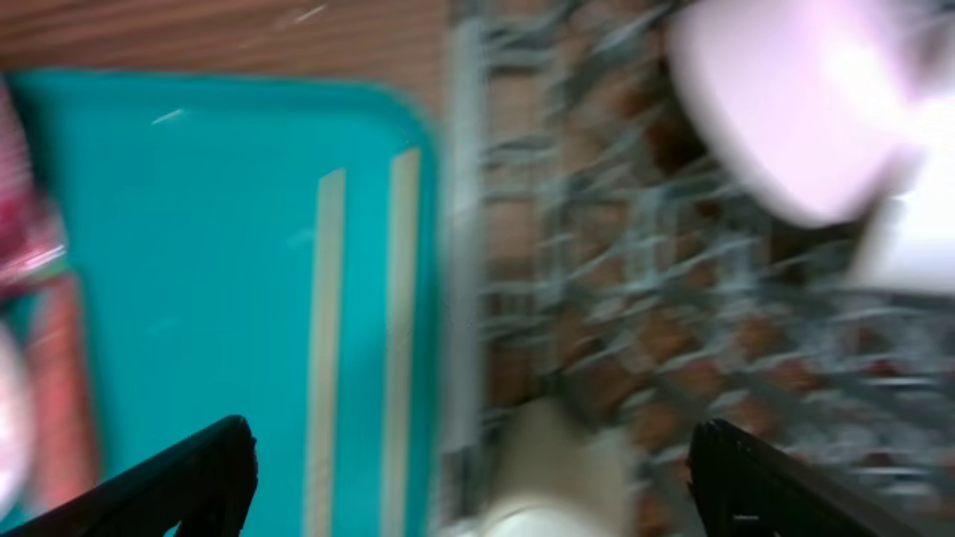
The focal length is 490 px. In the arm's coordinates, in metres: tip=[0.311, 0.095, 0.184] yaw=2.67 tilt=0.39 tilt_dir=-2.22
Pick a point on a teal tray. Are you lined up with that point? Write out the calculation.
Teal tray: pixel (184, 158)
Where the gripper would land: (452, 324)
Error right in the picture ≈ -0.152 m
Error up in the picture ≈ 0.086 m
Picture right, in the arm's axes = (cos(yaw), sin(yaw)) = (cos(2.67), sin(2.67)) = (-0.891, 0.454)
Picture up, in the arm's axes = (-sin(yaw), cos(yaw)) = (-0.454, -0.891)
Move = error right × picture right + error up × picture up = -0.152 × (-0.891, 0.454) + 0.086 × (-0.454, -0.891) = (0.096, -0.146) m
New position = tip + move = (0.311, 0.095) + (0.096, -0.146) = (0.407, -0.051) m
Distance to move = √(0.096² + (-0.146)²) = 0.175 m
Lined up (within 0.02 m)? 0.175 ≥ 0.02, so no
